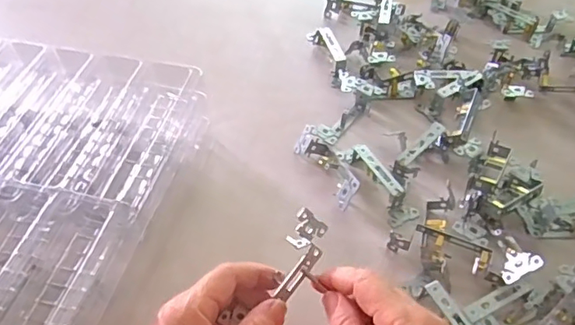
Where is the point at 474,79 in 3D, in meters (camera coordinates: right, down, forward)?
(0.217, -0.097, 0.608)

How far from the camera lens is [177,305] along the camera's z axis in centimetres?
34.6

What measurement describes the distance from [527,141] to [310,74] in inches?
10.23

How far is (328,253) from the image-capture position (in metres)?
0.487

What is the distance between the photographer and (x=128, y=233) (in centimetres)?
41.6

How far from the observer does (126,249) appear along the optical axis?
0.411m

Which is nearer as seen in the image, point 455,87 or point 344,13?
point 455,87

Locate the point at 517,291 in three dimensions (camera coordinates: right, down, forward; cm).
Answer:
(19.0, 10.7, 43.1)

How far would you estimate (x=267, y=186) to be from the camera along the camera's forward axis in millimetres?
529

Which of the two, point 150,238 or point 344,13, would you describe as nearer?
point 150,238

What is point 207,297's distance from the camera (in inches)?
13.95

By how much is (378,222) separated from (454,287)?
0.090m

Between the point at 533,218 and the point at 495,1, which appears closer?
the point at 533,218

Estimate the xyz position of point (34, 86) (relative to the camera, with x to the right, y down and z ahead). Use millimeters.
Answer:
(-256, -77, 531)

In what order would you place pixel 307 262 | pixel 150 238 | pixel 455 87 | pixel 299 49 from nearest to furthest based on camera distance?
pixel 307 262 → pixel 150 238 → pixel 455 87 → pixel 299 49

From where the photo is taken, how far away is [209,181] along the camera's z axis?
0.519m

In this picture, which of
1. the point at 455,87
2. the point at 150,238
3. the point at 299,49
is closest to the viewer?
the point at 150,238

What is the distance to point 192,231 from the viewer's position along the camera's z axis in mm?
489

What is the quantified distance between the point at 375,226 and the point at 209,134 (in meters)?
0.203

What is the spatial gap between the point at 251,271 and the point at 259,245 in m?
0.110

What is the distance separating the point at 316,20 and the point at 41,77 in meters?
0.361

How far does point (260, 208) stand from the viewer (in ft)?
1.686
